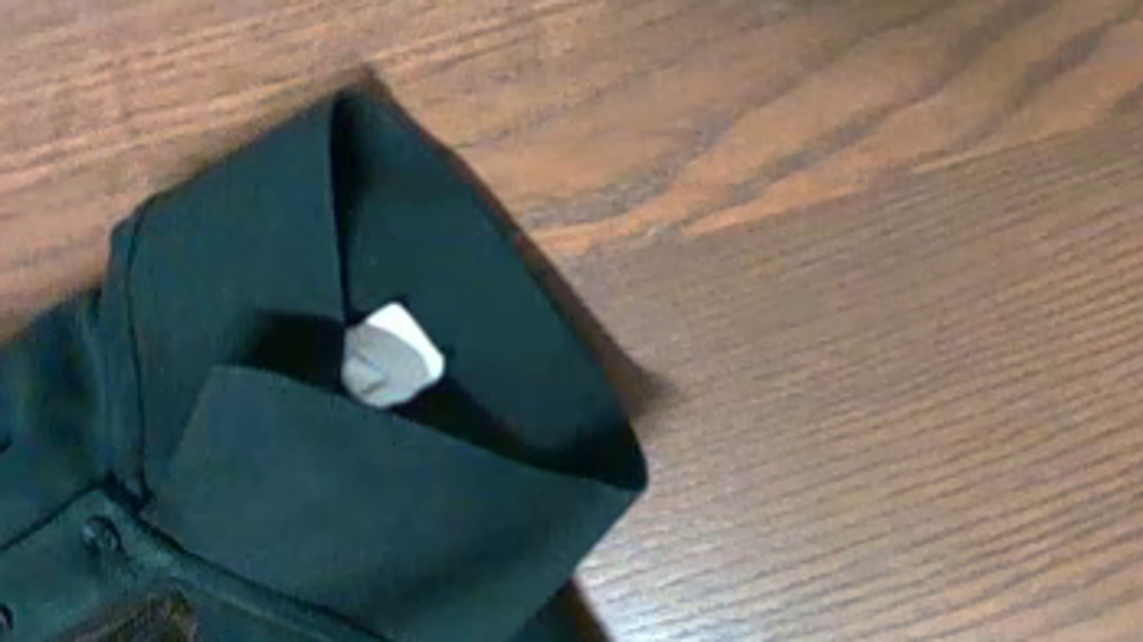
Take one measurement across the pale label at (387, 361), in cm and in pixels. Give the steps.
Real span ≈ 2.9 cm
Edge pixels: (361, 318), (411, 399)
Span in pixels = √((411 − 361)² + (399 − 318)²) = 95 px
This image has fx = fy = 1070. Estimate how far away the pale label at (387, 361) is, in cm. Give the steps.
Distance from the camera = focal length × real span / span in pixels = 1070 × 2.9 / 95 = 32.7 cm
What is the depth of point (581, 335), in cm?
33.9
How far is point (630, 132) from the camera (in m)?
0.344
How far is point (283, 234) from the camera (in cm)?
31.0
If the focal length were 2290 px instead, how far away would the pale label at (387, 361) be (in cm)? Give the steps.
Distance from the camera = focal length × real span / span in pixels = 2290 × 2.9 / 95 = 69.9 cm
